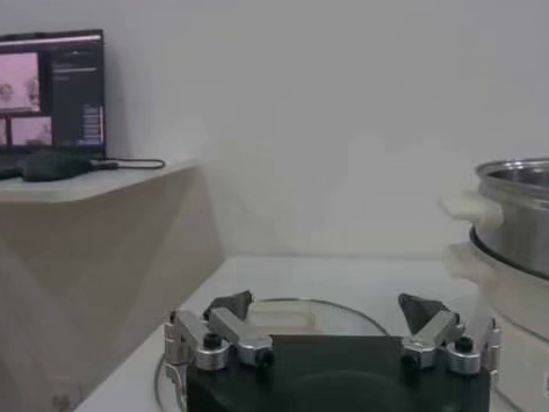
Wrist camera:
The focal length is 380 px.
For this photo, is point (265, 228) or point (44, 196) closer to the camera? point (44, 196)
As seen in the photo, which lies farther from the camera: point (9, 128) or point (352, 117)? point (9, 128)
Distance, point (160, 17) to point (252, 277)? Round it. roughly 55 cm
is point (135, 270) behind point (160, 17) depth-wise yes
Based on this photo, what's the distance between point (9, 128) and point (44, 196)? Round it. roughly 49 cm
